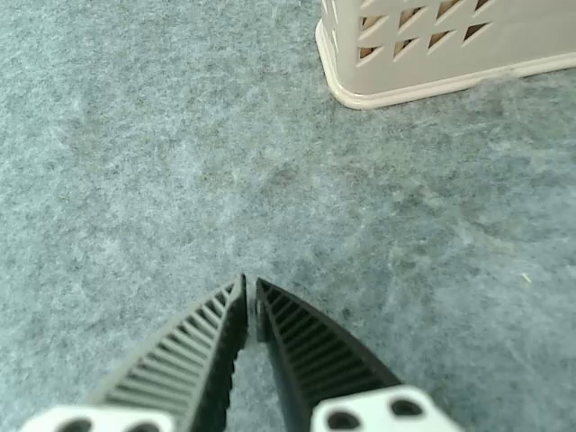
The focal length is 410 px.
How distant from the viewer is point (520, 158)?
6.43 inches

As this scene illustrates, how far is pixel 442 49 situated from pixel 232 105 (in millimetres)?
91

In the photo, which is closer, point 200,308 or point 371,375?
point 371,375

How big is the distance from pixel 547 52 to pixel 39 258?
228mm

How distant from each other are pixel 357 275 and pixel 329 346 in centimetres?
6.3

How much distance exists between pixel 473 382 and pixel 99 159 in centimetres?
17.3

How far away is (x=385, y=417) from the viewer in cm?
6.8

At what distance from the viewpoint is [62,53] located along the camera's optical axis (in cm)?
21.5

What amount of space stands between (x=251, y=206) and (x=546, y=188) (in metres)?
0.12

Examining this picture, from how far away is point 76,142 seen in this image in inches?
7.51

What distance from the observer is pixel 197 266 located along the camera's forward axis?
0.16m

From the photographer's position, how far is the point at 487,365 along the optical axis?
13.8 cm

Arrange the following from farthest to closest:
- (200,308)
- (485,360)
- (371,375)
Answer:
1. (485,360)
2. (200,308)
3. (371,375)

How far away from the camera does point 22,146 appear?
193 millimetres

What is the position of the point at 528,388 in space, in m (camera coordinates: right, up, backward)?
(0.082, -0.058, -0.134)

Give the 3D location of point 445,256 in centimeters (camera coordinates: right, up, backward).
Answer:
(6.1, -1.7, -15.2)

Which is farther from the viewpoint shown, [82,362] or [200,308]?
[82,362]

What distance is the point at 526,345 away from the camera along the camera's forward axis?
139 millimetres

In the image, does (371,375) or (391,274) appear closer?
(371,375)

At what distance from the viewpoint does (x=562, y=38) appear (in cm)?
16.6

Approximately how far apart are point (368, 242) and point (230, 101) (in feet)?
0.30

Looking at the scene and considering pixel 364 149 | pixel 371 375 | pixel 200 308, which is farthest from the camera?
pixel 364 149

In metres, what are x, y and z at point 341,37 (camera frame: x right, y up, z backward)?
(0.024, 0.067, -0.159)
